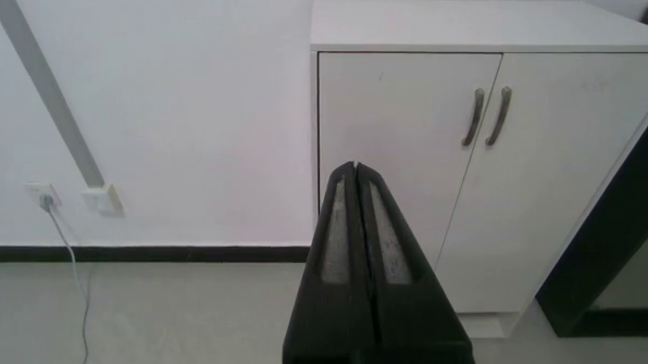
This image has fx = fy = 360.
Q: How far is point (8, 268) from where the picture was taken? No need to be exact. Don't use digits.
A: One hundred three centimetres.
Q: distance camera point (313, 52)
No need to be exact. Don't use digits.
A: Forty-two centimetres.
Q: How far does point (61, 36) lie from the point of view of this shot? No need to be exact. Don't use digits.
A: Sixty-six centimetres.
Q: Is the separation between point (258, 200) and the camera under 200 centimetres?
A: Yes.
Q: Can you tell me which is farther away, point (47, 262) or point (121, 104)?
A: Point (47, 262).
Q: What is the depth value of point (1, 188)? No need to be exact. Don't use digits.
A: Eighty-eight centimetres.
